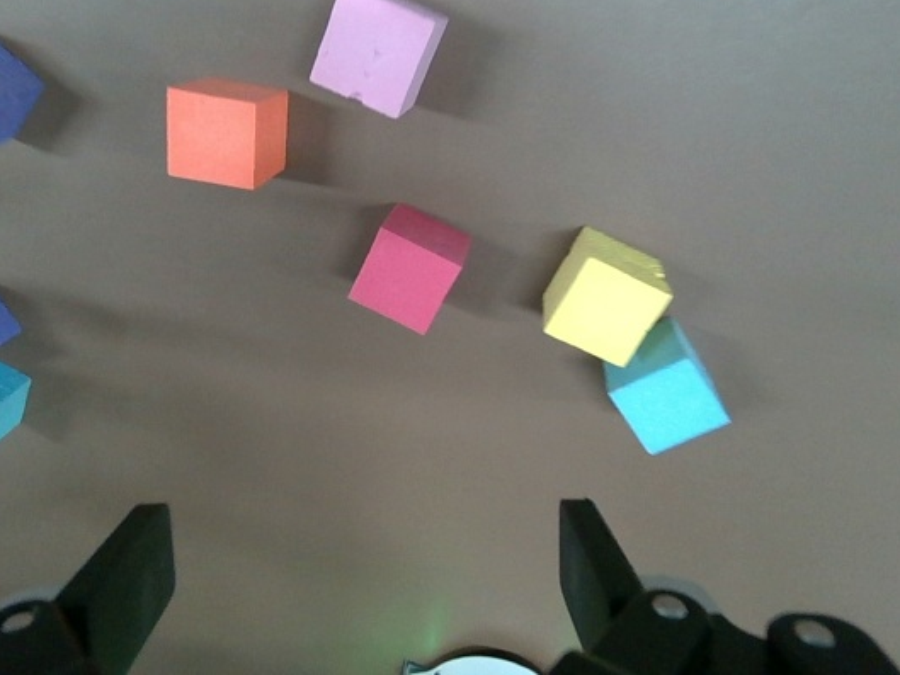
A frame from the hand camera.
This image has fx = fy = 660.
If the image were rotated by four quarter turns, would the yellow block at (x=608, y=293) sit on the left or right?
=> right
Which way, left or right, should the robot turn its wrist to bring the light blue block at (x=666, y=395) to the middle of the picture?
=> right
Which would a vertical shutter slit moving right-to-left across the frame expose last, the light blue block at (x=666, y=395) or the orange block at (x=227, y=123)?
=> the orange block
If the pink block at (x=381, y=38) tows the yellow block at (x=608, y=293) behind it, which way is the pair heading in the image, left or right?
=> left
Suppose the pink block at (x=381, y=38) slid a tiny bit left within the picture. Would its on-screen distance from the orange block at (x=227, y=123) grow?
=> no
